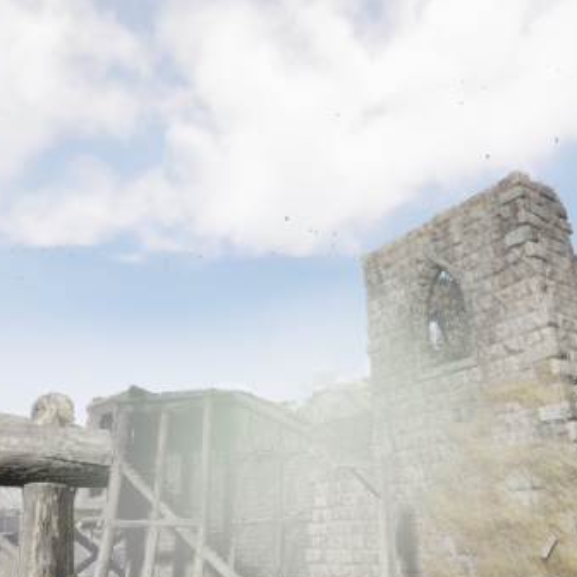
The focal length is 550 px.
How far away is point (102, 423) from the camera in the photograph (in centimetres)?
2841

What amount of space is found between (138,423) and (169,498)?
22.8ft

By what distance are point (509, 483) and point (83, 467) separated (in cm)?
951

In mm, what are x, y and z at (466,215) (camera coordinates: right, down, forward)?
(4863, -1940, 14416)

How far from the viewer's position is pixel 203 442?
25.6m

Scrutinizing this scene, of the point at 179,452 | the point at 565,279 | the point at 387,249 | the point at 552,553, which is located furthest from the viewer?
the point at 179,452

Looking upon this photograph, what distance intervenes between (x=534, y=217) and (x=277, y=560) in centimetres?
1878

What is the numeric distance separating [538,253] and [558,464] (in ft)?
15.5

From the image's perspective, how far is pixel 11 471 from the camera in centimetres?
553

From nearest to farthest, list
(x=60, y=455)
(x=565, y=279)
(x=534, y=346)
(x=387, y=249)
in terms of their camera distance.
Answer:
1. (x=60, y=455)
2. (x=534, y=346)
3. (x=565, y=279)
4. (x=387, y=249)

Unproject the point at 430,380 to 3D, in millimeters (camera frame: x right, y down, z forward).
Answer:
(3820, 2469, 14350)

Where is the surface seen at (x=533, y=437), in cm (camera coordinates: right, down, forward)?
(533, 324, 1151)

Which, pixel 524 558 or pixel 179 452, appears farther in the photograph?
pixel 179 452

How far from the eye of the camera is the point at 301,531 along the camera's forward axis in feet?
80.3

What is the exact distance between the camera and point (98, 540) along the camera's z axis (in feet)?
137

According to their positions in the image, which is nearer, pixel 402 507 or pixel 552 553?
pixel 552 553

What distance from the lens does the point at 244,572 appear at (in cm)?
2462

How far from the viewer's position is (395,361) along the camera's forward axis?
15592mm

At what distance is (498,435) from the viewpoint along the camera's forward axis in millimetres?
12263

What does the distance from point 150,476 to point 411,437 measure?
1777 cm

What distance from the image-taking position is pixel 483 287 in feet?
44.2

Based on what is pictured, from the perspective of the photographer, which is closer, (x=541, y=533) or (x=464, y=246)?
(x=541, y=533)

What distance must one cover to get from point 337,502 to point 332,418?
9.03 ft
